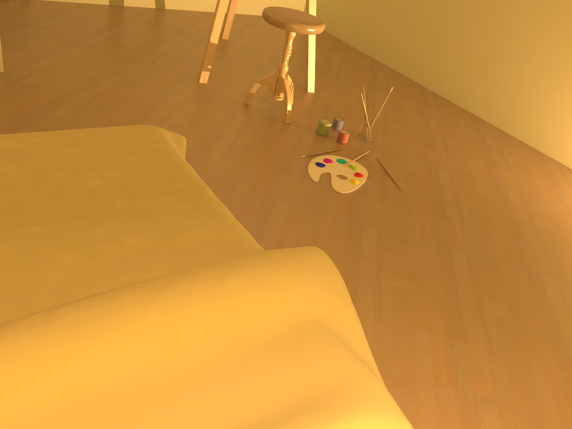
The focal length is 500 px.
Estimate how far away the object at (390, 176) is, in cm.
260.2
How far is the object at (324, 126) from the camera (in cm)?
283.0
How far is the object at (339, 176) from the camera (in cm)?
248.9
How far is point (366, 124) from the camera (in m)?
2.831
